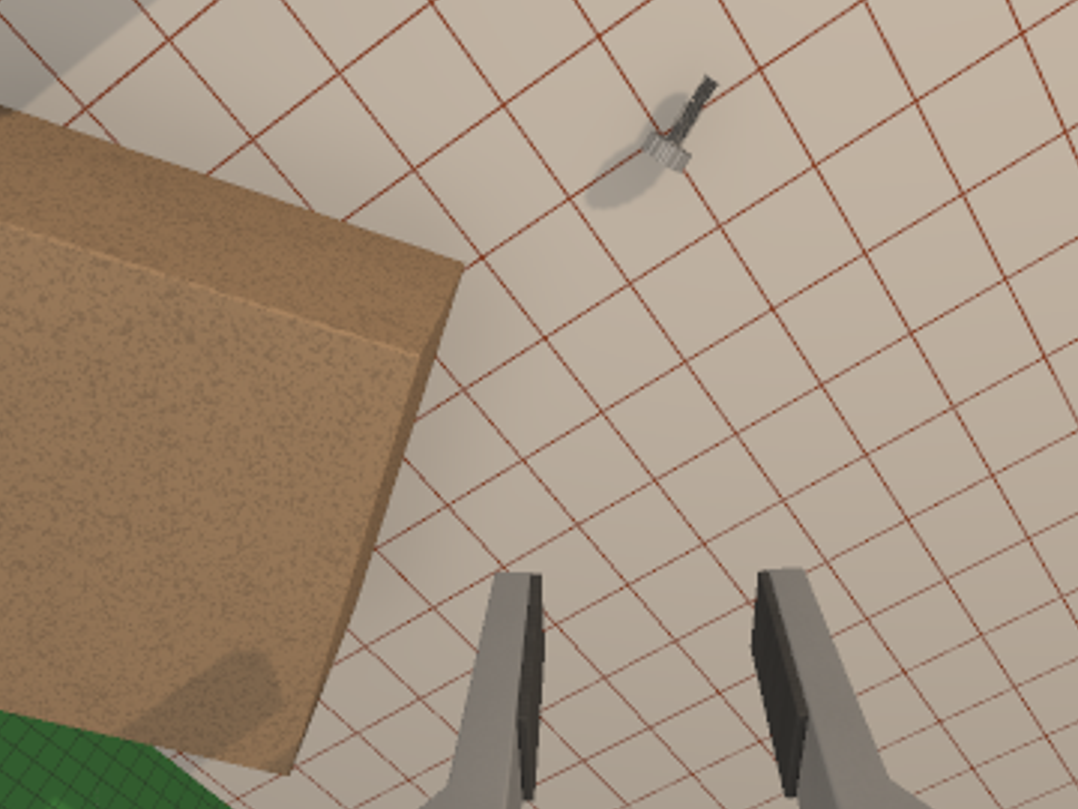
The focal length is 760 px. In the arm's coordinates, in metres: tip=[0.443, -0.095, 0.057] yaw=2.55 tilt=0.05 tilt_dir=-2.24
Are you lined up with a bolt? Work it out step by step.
Bolt: at (681, 130)
Going straight down, the gripper lands at: (625, 363)
Error right in the picture ~ 0.016 m
Error up in the picture ~ 0.080 m
Picture right, in the arm's axes = (cos(yaw), sin(yaw)) = (cos(2.55), sin(2.55)) = (-0.830, 0.558)
Picture up, in the arm's axes = (-sin(yaw), cos(yaw)) = (-0.558, -0.830)
Move = error right * picture right + error up * picture up = 0.016 * (-0.830, 0.558) + 0.080 * (-0.558, -0.830) = (-0.058, -0.057) m
Goal = tip + move = (0.443, -0.095) + (-0.058, -0.057) = (0.385, -0.152) m
Distance to move = sqrt((-0.058)**2 + (-0.057)**2) = 0.081 m
Lined up (within 0.02 m)? 0.081 >= 0.02, so no
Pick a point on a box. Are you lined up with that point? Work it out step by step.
Box: at (61, 420)
Going straight down, the gripper lands at: (625, 363)
Error right in the picture ~ -0.140 m
Error up in the picture ~ 0.022 m, after correcting for the viewing angle (in raw pixels, the point is below the landing spot)
Picture right, in the arm's axes = (cos(yaw), sin(yaw)) = (cos(2.55), sin(2.55)) = (-0.830, 0.558)
Picture up, in the arm's axes = (-sin(yaw), cos(yaw)) = (-0.558, -0.830)
Move = error right * picture right + error up * picture up = -0.140 * (-0.830, 0.558) + 0.022 * (-0.558, -0.830) = (0.104, -0.096) m
Goal = tip + move = (0.443, -0.095) + (0.104, -0.096) = (0.547, -0.191) m
Distance to move = sqrt(0.104**2 + (-0.096)**2) = 0.142 m
Lined up (within 0.02 m)? 0.142 >= 0.02, so no
